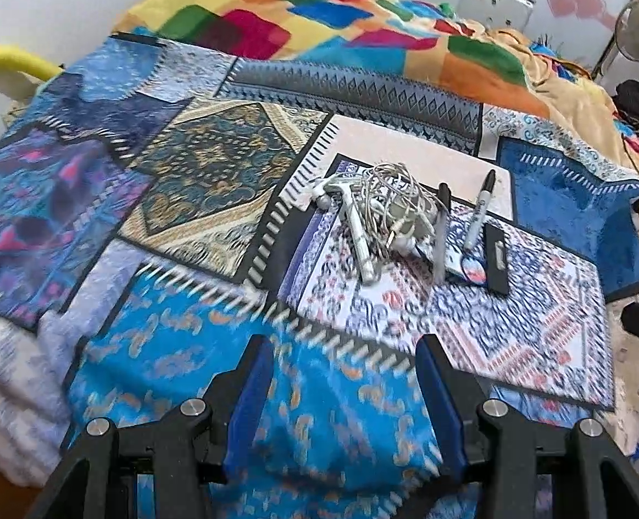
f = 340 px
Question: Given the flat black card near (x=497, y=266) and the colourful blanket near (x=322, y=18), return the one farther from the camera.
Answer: the colourful blanket

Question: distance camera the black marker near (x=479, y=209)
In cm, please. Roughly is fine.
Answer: about 29 cm

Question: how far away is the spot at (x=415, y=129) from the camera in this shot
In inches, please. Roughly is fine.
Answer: about 17 in

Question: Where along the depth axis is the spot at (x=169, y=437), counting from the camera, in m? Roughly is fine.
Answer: about 0.06 m

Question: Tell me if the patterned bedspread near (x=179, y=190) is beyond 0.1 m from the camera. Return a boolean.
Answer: true

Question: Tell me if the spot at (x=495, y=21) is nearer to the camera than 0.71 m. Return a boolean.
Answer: false

